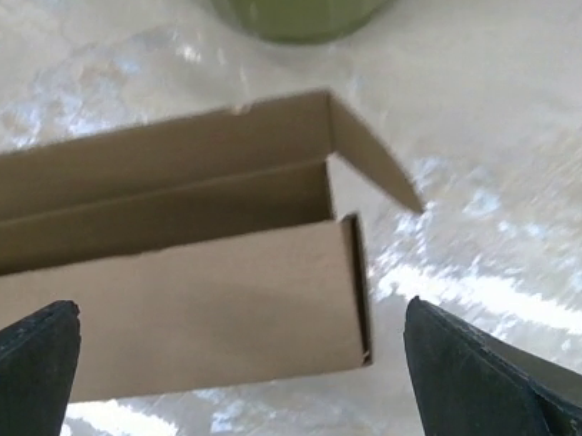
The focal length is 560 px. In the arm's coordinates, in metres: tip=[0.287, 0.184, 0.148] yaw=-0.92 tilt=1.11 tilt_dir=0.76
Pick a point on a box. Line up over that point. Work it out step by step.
Box: pixel (202, 250)
Going straight down, the gripper lands at: (265, 324)
Offset right in the image ≈ -0.021 m
Offset up in the image ≈ 0.025 m
Image right, in the arm's axes = (cos(yaw), sin(yaw)) = (cos(-0.92), sin(-0.92)) = (0.606, -0.796)
Image up, in the arm's axes = (-sin(yaw), cos(yaw)) = (0.796, 0.606)
Move = offset right · image right + offset up · image up = -0.021 · (0.606, -0.796) + 0.025 · (0.796, 0.606) = (0.007, 0.032) m
Goal = tip + move = (0.287, 0.184) + (0.007, 0.032) = (0.294, 0.216) m
Length of the move = √(0.007² + 0.032²) = 0.033 m
Lined up before the move (within 0.02 m)? 0.033 ≥ 0.02, so no
